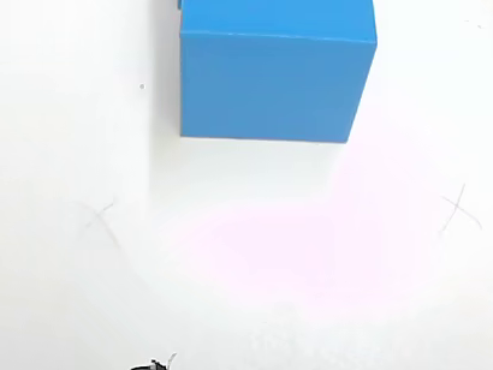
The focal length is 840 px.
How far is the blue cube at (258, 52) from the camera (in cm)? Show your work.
Real span ≈ 5.1 cm
Endpoints: (180, 52), (374, 52)
Span in pixels = 374 − 180 = 194 px
Depth = focal length × real span / span in pixels = 840 × 5.1 / 194 = 22.1 cm
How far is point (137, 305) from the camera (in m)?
0.23
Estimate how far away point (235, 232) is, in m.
0.24
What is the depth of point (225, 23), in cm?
20.6
